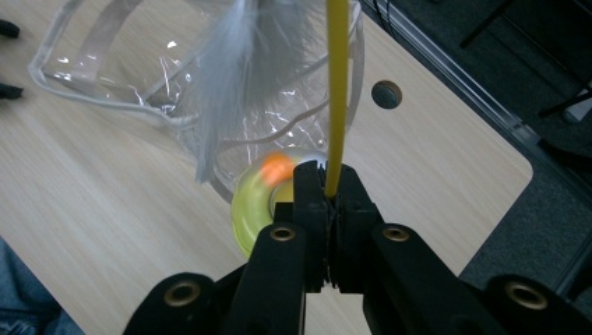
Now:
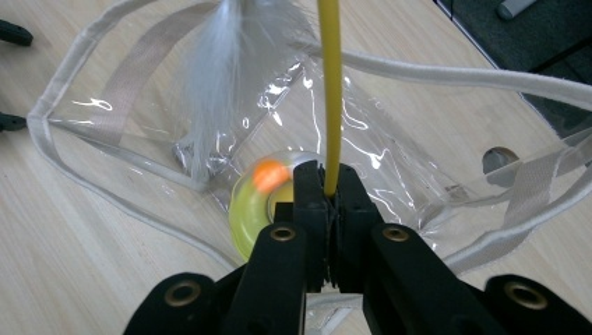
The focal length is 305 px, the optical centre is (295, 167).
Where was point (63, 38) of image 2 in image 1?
[43, 29]
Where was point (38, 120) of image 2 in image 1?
[35, 70]
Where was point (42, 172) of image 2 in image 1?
[37, 128]
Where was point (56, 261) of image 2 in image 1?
[55, 189]
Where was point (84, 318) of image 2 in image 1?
[80, 227]
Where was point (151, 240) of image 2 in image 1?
[125, 168]
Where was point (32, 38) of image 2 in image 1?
[19, 30]
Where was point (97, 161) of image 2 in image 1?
[79, 116]
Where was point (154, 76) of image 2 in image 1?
[116, 51]
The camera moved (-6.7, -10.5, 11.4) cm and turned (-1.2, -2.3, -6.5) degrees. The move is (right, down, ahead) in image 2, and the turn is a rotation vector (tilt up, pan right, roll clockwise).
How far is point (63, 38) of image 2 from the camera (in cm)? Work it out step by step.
Same point in image 1: (43, 29)
Lens distortion: small
Without the rotation = (43, 29) rotated by (1.2, 2.3, 6.5) degrees = (77, -1)
Disparity in y = -1 - 38 = -39 px
Pixels from centre = -1 - 167 = -168 px
Depth = (focal length * move down - pixels from centre * move ahead) / disparity = (305 * (-10.5) - (-168) * 11.4) / (-39) = (-3202.5 - (-1915.2)) / (-39) = -1287.3 / (-39) = 33.0 cm
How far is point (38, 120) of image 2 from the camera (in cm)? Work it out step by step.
Same point in image 1: (35, 70)
Lens distortion: small
Without the rotation = (35, 70) rotated by (1.2, 2.3, 6.5) degrees = (66, 39)
Disparity in y = 39 - 120 = -81 px
Pixels from centre = 39 - 167 = -128 px
Depth = (focal length * move down - pixels from centre * move ahead) / disparity = (305 * (-10.5) - (-128) * 11.4) / (-81) = (-3202.5 - (-1459.2)) / (-81) = -1743.3 / (-81) = 21.5 cm
